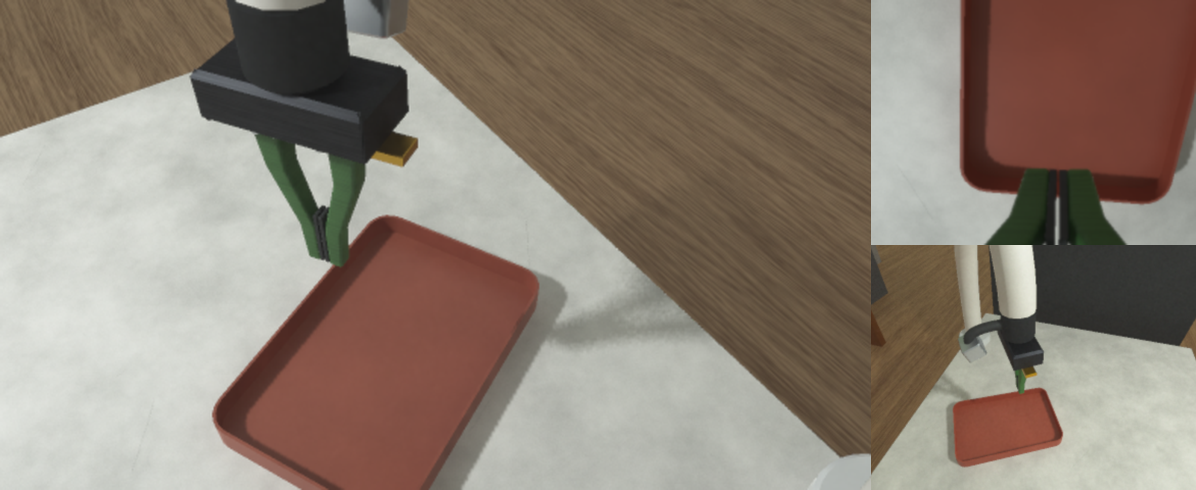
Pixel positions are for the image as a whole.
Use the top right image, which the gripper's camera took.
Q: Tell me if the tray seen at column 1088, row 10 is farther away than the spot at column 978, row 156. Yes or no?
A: no
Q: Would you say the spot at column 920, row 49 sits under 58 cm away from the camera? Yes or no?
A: yes
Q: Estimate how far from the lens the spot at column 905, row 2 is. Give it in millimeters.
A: That's 226 mm.
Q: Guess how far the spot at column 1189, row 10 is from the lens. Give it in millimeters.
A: 214 mm.
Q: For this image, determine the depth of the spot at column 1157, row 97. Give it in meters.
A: About 0.237 m.
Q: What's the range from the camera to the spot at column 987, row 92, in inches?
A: It's about 9.6 in away.
